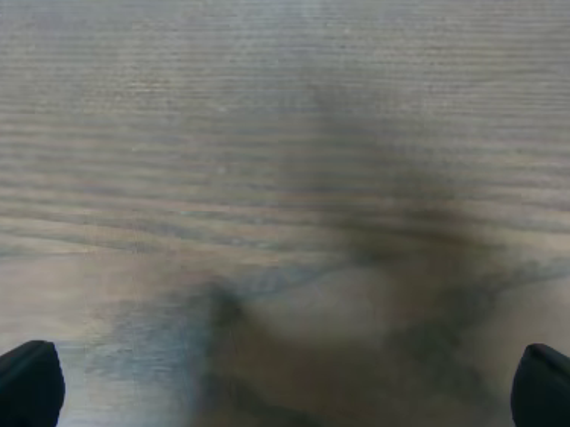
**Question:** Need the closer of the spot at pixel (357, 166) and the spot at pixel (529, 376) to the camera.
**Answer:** the spot at pixel (529, 376)

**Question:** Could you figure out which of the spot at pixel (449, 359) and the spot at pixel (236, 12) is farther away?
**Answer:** the spot at pixel (236, 12)

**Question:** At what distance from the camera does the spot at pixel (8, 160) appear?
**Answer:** about 0.209 m

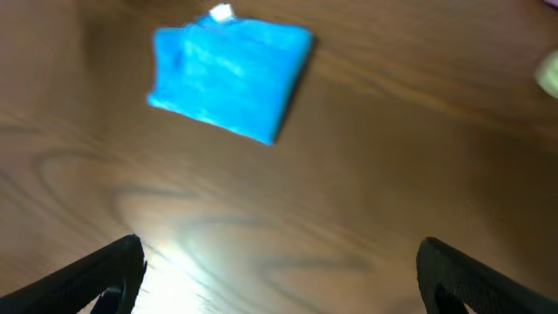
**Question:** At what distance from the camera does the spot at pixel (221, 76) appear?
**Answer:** about 0.306 m

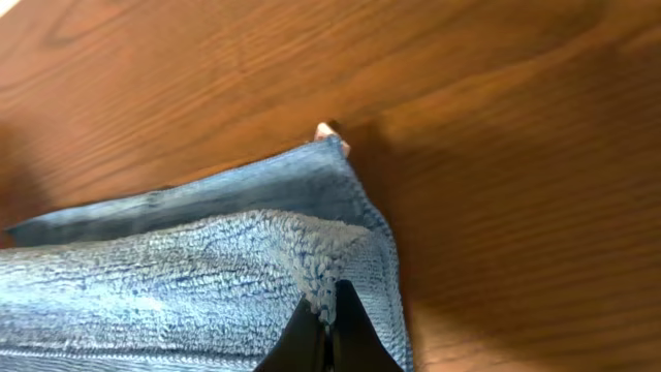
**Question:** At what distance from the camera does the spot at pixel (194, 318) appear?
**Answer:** about 0.166 m

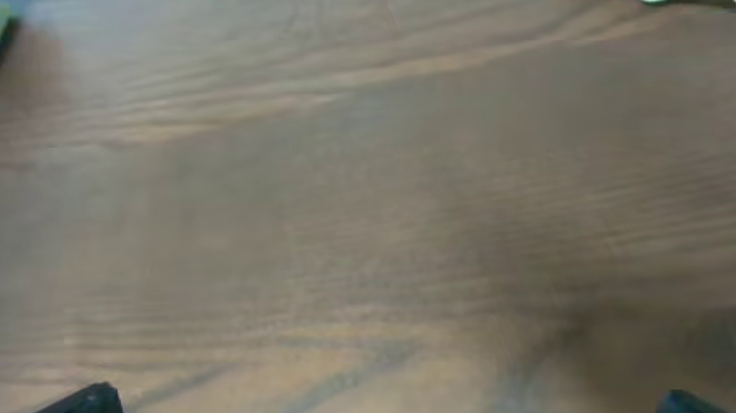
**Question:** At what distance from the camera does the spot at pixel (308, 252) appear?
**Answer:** about 0.322 m

